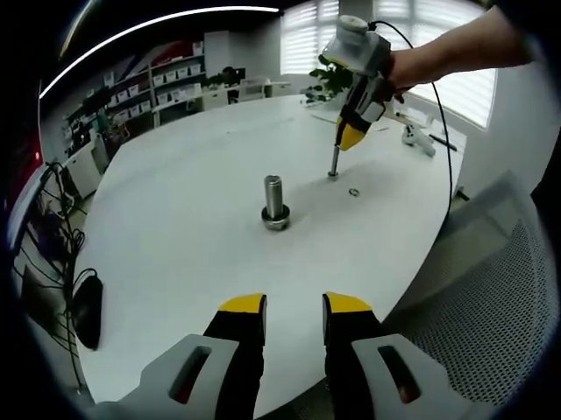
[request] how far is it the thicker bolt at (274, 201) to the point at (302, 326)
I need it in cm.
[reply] 13.8 cm
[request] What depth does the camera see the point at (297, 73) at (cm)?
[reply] 346.4 cm
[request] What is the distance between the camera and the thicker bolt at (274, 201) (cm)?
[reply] 21.2 cm
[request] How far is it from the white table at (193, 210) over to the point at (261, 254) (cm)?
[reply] 14.2 cm
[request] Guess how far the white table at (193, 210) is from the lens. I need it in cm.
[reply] 26.6 cm
